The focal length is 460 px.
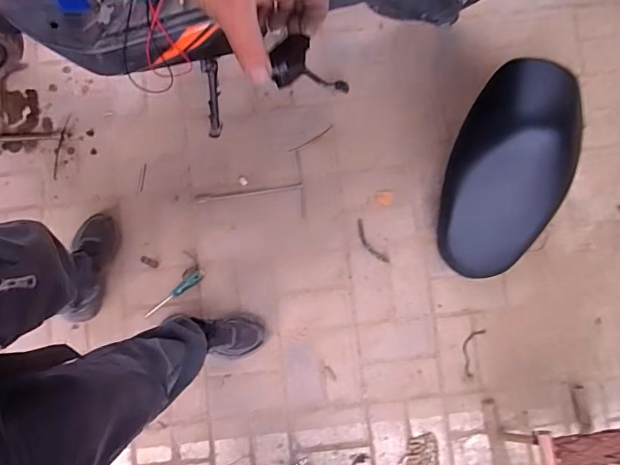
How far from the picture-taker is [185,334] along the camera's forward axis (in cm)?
101.6

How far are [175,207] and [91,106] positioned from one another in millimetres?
356

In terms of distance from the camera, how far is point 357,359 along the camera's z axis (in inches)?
46.49

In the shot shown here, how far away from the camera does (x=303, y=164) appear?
1.22m

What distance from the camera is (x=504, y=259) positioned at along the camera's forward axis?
1.09m

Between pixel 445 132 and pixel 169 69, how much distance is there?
2.315 feet

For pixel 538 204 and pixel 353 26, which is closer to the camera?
pixel 538 204

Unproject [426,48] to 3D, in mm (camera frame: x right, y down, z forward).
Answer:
(312, -493, 1226)

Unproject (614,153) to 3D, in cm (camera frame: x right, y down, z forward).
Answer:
(78.4, -20.4, 118.1)

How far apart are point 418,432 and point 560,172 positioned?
27.90 inches

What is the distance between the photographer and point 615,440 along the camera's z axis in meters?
0.86

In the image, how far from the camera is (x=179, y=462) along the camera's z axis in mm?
1178

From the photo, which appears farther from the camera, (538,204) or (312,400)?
(312,400)

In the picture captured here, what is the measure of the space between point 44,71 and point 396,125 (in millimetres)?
973

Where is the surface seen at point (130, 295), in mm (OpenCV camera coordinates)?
(-470, 166, 1199)

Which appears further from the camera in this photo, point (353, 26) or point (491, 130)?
point (353, 26)

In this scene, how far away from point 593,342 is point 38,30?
56.64 inches

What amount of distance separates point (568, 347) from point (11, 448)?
1.17 m

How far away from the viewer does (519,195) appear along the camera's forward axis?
39.64 inches

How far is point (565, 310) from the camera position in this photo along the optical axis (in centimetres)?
114.9

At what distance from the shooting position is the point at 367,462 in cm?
116.3
